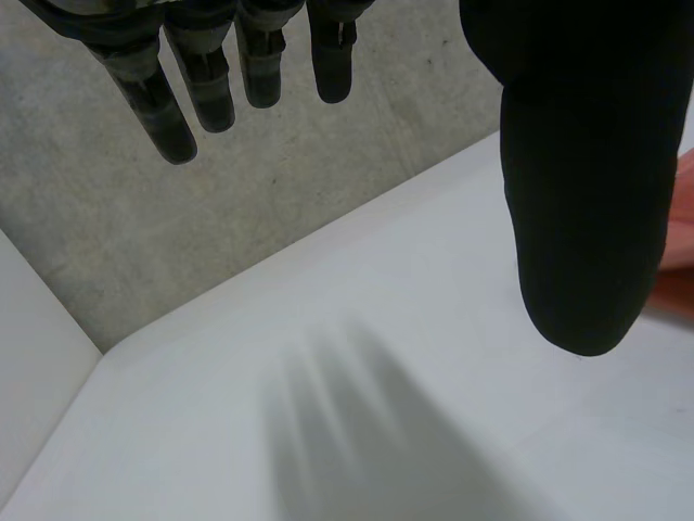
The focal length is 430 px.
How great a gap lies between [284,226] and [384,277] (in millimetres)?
330

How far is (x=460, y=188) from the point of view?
518mm

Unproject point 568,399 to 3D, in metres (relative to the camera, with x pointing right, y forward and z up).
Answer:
(0.094, 0.179, -0.058)

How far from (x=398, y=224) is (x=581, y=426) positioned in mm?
355

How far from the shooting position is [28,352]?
1.577 ft

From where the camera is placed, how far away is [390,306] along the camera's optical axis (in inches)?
12.89

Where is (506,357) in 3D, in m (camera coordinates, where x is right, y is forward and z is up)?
(0.082, 0.219, -0.048)

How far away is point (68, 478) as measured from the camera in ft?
1.06

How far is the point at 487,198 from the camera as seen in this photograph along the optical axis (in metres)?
0.44

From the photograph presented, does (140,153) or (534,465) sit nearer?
(534,465)

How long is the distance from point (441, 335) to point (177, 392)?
243 millimetres

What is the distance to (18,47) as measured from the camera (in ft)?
1.76

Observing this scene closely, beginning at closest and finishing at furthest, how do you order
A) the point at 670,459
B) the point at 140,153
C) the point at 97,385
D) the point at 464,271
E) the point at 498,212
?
the point at 670,459
the point at 464,271
the point at 498,212
the point at 97,385
the point at 140,153

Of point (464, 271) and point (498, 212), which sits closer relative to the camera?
point (464, 271)

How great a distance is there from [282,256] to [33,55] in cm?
41.1

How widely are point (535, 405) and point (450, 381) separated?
0.05m

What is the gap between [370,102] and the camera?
665 mm

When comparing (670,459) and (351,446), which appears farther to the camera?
(351,446)

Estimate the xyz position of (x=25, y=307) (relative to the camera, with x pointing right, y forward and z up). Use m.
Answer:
(-0.400, 0.522, -0.054)

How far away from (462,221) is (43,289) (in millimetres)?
566

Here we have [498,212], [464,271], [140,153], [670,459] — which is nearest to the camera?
[670,459]

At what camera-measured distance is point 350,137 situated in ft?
2.20

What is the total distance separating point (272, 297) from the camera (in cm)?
48.2
